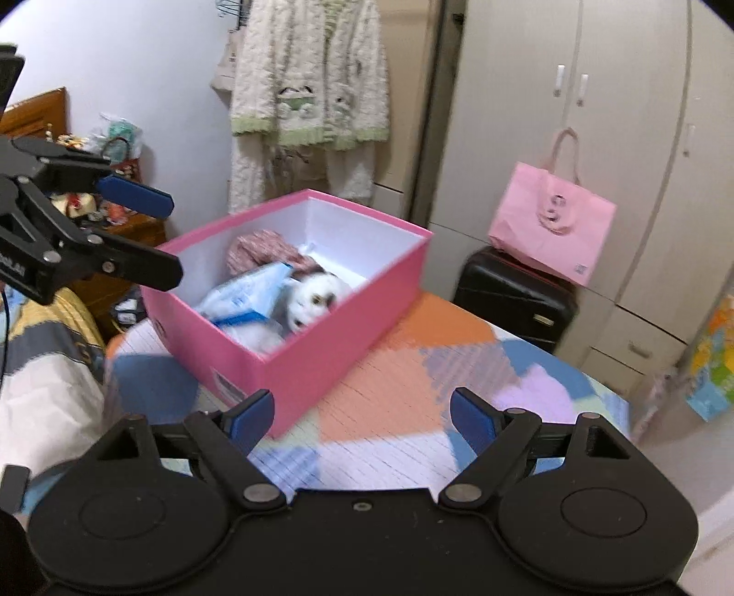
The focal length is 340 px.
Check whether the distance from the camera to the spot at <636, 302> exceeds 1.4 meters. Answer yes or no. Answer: no
